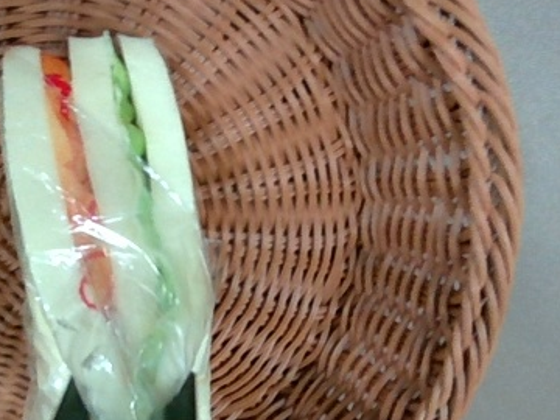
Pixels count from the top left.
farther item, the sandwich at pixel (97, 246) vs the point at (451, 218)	the point at (451, 218)
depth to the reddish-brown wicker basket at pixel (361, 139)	21.8 centimeters
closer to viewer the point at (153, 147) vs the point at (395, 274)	the point at (153, 147)
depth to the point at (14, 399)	23.6 centimeters
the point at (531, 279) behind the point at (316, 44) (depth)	4.8 centimeters
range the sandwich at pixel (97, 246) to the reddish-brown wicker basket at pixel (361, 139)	11.3 centimeters
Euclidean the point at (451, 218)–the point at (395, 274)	3.3 centimeters
